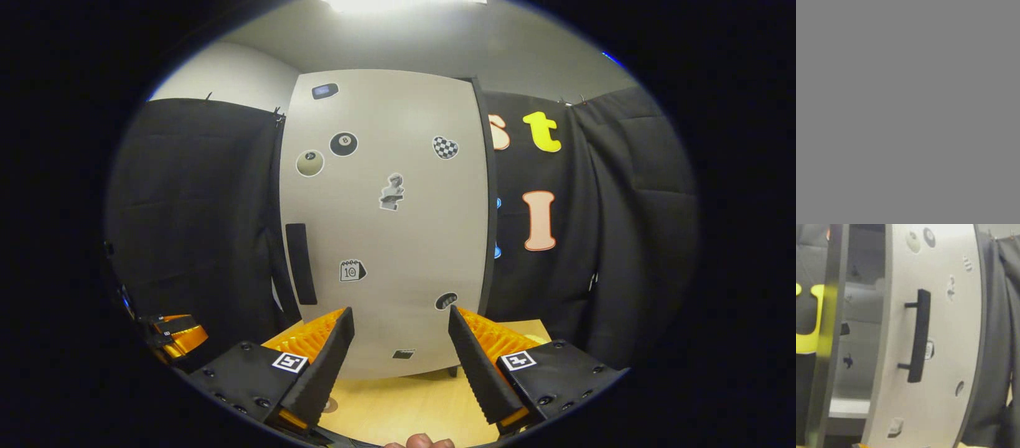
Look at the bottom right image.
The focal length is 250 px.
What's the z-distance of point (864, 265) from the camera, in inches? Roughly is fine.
39 in.

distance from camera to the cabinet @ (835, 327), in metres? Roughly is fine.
0.56 m.

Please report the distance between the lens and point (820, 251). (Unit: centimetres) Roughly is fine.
113 cm.

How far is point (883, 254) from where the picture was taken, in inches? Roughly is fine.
40 in.

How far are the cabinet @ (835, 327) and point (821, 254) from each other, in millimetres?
767 mm.

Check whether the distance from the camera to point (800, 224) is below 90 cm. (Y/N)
N.

